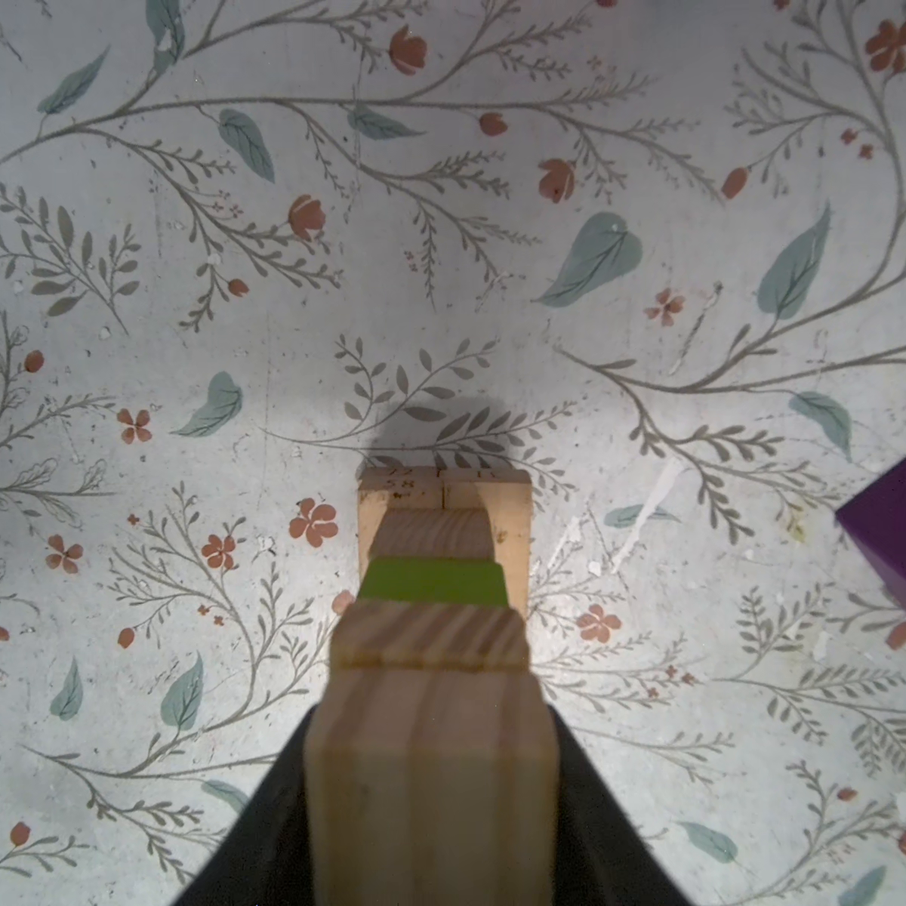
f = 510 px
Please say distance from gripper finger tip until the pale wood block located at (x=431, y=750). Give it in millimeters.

39

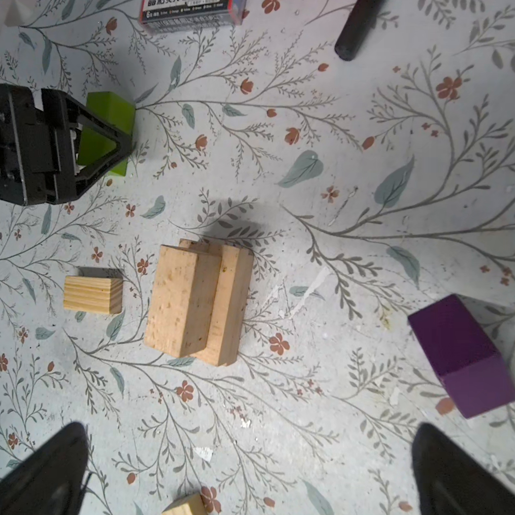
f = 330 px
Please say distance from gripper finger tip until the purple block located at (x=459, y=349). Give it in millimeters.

125

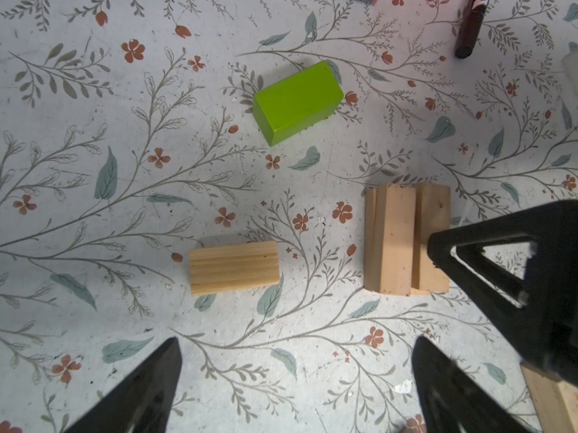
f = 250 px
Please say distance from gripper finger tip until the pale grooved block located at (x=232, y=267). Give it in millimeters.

93

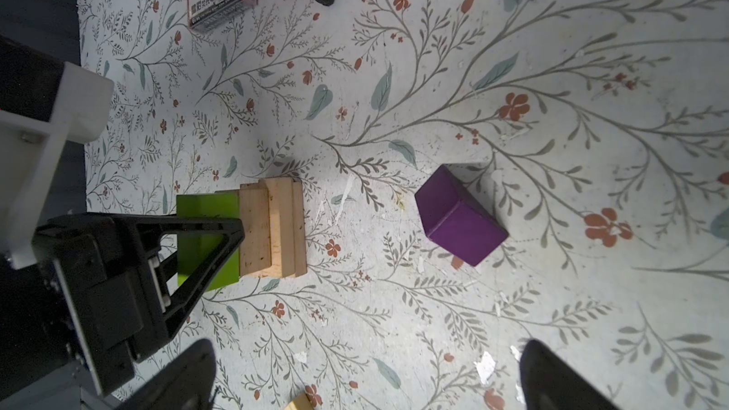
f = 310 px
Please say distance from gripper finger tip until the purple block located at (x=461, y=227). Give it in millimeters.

99

